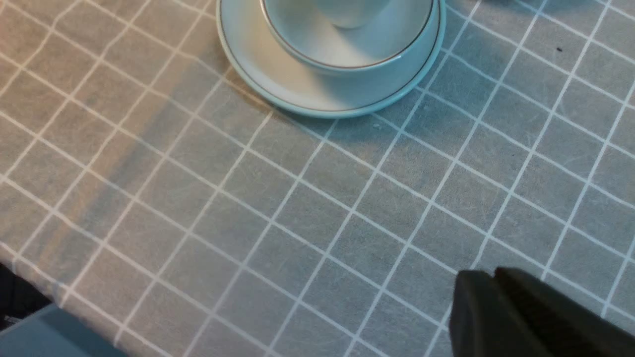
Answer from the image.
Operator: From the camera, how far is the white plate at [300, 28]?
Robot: The camera is 33.1 centimetres from the white plate at [300, 28].
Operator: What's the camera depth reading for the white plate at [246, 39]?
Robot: The camera is 36.3 centimetres from the white plate at [246, 39].
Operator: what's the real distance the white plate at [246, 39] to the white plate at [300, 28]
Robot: About 5.6 centimetres, straight-line.
